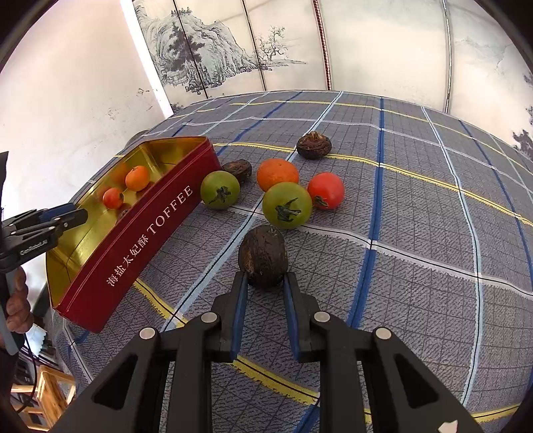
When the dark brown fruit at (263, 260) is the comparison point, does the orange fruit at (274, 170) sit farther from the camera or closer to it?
Farther.
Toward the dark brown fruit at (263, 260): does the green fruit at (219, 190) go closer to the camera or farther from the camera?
Closer.
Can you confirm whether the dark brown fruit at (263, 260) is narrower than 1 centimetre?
Nope.
